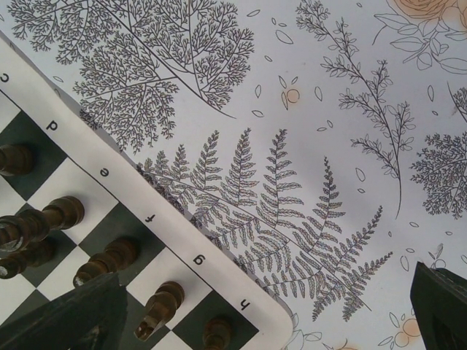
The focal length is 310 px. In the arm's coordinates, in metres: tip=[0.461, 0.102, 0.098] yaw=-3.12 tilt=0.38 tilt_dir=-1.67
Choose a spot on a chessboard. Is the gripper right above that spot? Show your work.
Chessboard: at (15, 114)
Going straight down, the gripper lands at: (270, 227)
Gap right in the image ≈ -0.143 m
Gap up in the image ≈ 0.066 m
Image right, in the arm's axes = (cos(yaw), sin(yaw)) = (cos(-3.12), sin(-3.12)) = (-1.000, -0.022)
Image up, in the arm's axes = (-sin(yaw), cos(yaw)) = (0.022, -1.000)
Move = gap right · image right + gap up · image up = -0.143 · (-1.000, -0.022) + 0.066 · (0.022, -1.000) = (0.144, -0.063) m
Target = tip + move = (0.461, 0.102) + (0.144, -0.063) = (0.605, 0.039) m
Length of the move = √(0.144² + (-0.063)²) = 0.157 m
Lined up (within 0.02 m)? 0.157 ≥ 0.02, so no
